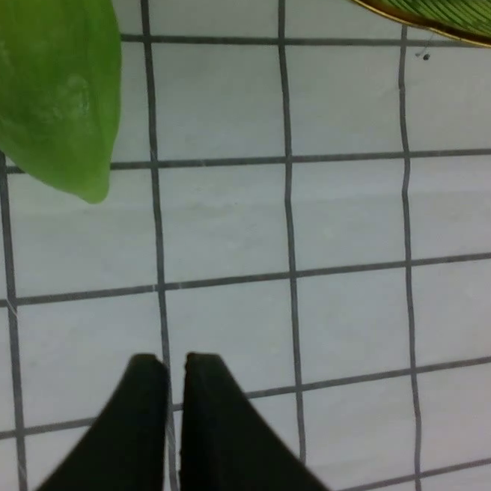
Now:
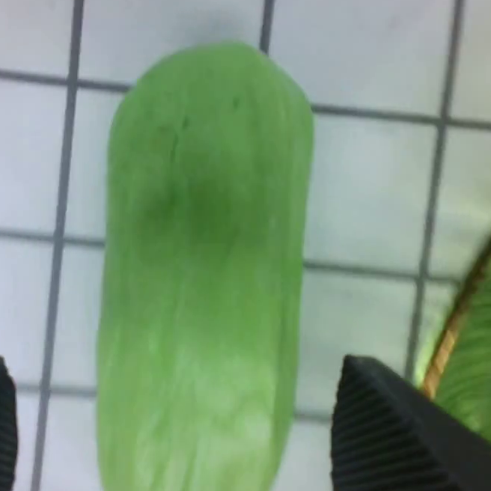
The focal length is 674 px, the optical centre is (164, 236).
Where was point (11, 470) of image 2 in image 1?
on the gripper
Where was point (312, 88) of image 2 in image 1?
out of view
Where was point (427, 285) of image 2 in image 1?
out of view
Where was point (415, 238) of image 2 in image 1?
out of view
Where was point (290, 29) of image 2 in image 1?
out of view
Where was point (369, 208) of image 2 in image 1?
out of view
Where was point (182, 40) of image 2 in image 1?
out of view
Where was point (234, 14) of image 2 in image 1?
out of view
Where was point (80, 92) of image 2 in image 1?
out of view
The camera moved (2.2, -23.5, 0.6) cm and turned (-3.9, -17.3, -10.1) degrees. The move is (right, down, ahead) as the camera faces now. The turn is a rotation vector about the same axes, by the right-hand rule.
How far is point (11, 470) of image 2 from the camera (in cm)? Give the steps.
Match in image 1: it moves with the camera, so can't triangulate
Depth by eye ≈ 11.1 cm
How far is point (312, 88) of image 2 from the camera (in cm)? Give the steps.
Match in image 1: out of view, so can't triangulate
Depth by eye ≈ 17.5 cm
